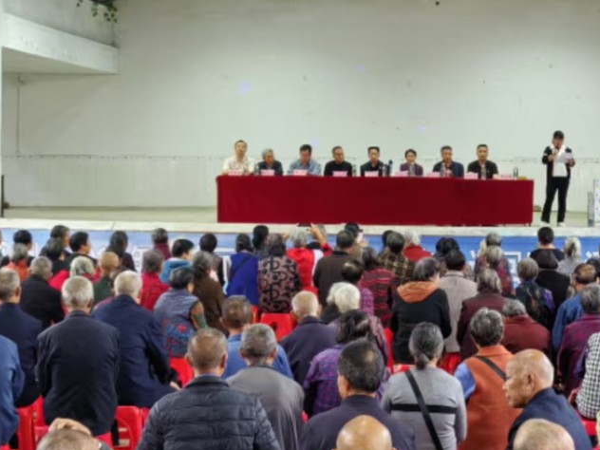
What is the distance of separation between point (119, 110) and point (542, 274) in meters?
13.3

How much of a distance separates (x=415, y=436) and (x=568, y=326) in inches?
68.6

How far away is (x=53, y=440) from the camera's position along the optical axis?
9.89 feet

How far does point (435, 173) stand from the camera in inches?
548

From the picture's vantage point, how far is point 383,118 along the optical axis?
19.1 m

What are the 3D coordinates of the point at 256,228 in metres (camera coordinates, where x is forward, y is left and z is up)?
(8.85, 0.32, -0.03)

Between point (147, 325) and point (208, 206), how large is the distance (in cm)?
1359

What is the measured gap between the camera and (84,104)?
19.6 meters

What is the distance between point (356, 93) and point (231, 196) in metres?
6.51

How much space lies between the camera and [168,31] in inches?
766

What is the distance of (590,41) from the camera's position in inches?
735

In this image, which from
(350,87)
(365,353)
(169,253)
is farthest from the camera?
(350,87)

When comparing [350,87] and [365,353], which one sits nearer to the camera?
[365,353]

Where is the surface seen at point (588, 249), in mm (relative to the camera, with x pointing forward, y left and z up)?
(12420, -3097, -260)

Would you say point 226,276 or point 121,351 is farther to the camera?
point 226,276

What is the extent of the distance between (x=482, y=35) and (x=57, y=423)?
54.2ft

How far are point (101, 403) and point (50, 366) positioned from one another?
0.27 metres

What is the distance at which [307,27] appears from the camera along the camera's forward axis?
19.3 m

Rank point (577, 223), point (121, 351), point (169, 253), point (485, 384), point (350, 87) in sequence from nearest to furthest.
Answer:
point (485, 384) → point (121, 351) → point (169, 253) → point (577, 223) → point (350, 87)

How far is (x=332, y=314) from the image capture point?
236 inches

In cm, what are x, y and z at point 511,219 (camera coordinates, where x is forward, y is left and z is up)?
(1269, -231, 6)

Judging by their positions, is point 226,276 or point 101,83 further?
point 101,83

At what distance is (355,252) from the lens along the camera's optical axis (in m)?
7.94
